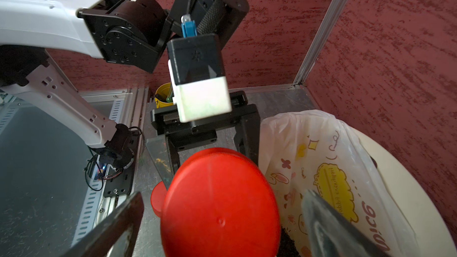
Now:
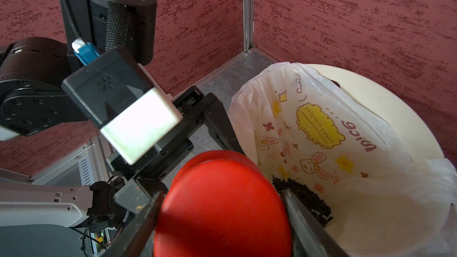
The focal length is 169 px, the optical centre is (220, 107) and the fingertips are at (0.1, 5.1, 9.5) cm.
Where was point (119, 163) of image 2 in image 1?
[159, 118]
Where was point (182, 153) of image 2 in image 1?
[204, 140]
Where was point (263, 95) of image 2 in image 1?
[294, 133]
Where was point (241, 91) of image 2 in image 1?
[276, 118]
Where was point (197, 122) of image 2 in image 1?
[231, 122]
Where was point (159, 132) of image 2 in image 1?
[213, 111]
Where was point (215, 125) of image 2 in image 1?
[246, 133]
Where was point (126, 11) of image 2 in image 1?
[224, 9]
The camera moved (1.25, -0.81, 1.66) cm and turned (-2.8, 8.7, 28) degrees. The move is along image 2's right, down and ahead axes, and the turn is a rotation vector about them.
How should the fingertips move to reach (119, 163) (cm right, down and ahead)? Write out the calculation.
In image 1: (159, 118)
Lens distortion: small
Corrected for the turn = (159, 118) rotated by (2.8, -8.7, -28) degrees = (141, 146)
Parallax in x = 141 − 119 = 22 px
Pixels from centre = 141 − 220 = -79 px
Depth = (focal length × move right − pixels from centre × move ahead) / parallax = (169 × 1.25 − (-79) × 1.66) / 22 = (211.25 − (-131.14)) / 22 = 342.39 / 22 = 15.6 cm
Right of the camera ≈ -9.4 cm
Down from the camera ≈ 4.8 cm
From the fingertips = (right, down, depth) − fingertips = (-9.4, 4.8, 15.6) − (0.1, 5.1, 9.5) = (-9.5, -0.3, 6.1) cm
Between the fingers? no
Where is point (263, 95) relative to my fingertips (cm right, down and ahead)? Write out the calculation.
In image 1: (294, 133)
Lens distortion: small
Corrected for the turn = (294, 133) rotated by (2.8, -8.7, -28) degrees = (267, 94)
Parallax in x = 267 − 263 = 4 px, too small to triangulate
Depth by eye ≈ 31.1 cm
Right of the camera ≈ 7.8 cm
Down from the camera ≈ -1.9 cm
From the fingertips = (right, down, depth) − fingertips = (7.8, -1.9, 31.1) − (0.1, 5.1, 9.5) = (7.7, -7.0, 21.6) cm
Between the fingers? no
